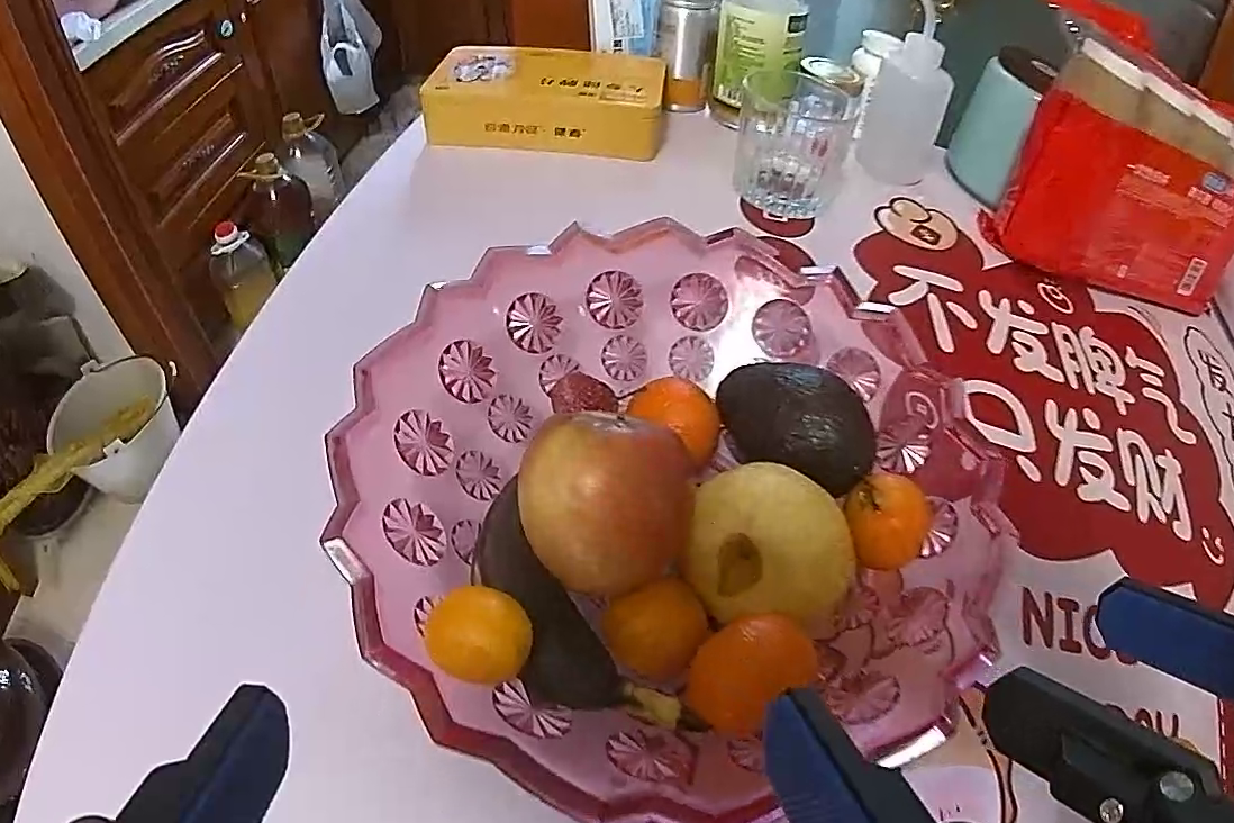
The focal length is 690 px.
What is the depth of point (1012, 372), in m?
0.35
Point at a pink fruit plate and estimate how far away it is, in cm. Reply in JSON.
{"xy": [450, 403], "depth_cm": 30.1}
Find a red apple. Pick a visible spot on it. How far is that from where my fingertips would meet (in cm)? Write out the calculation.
Where the fingertips would meet: at (516, 694), depth ≈ 13.1 cm
Red apple: at (606, 484), depth ≈ 22.5 cm
Ahead = object depth - fingertip depth = 22.5 - 13.1 = 9.4 cm
Right of the fingertips ≈ 2.9 cm
Down from the fingertips ≈ -4.4 cm
Straight-line distance = √(ahead² + right² + down²) = √(9.4² + 2.9² + (-4.4)²) = 10.8 cm
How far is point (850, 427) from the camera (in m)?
0.26
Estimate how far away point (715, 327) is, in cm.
32.7
